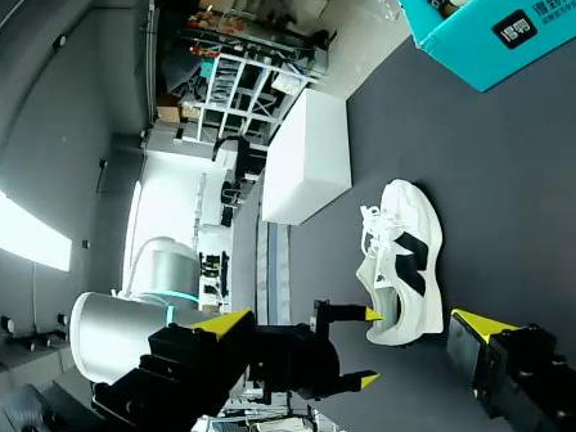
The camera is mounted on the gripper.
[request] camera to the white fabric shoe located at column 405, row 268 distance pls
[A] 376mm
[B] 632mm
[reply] A
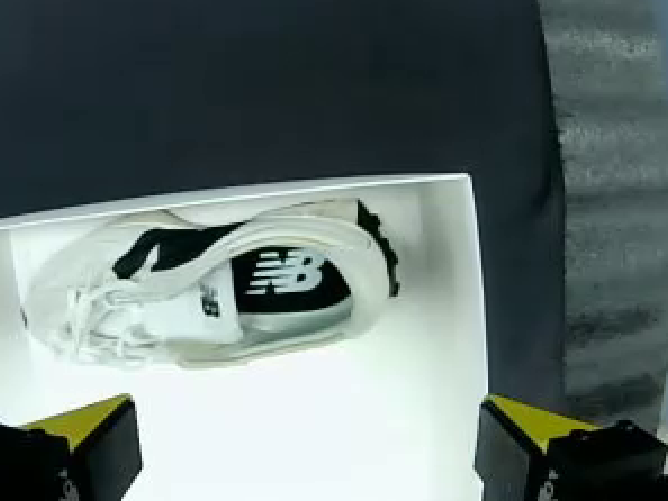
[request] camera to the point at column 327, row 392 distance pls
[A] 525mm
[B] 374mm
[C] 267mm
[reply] B
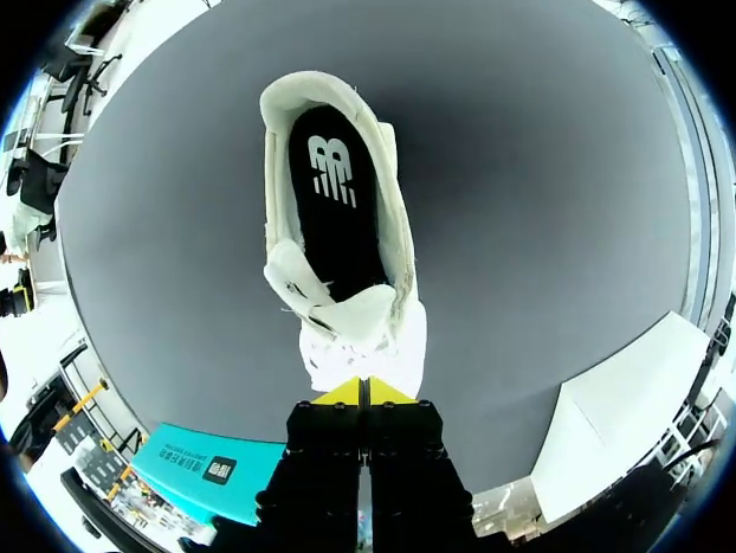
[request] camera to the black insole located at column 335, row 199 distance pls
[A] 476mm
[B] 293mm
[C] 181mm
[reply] C
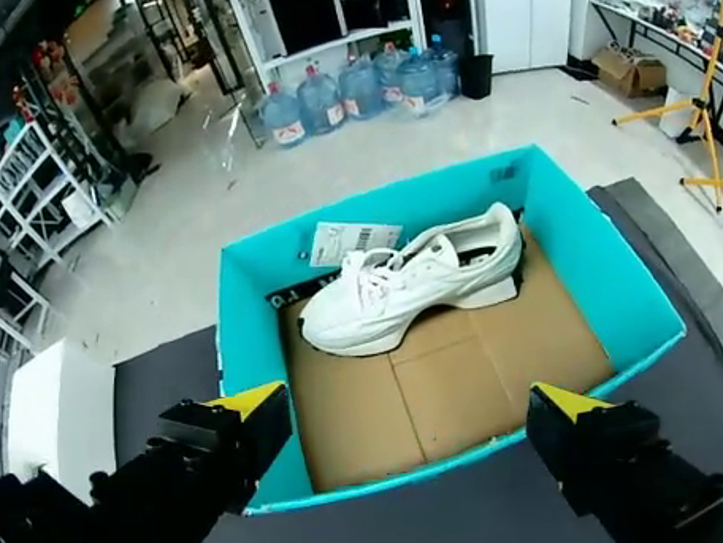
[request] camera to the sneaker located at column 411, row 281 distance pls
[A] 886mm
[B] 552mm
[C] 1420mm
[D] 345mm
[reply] D
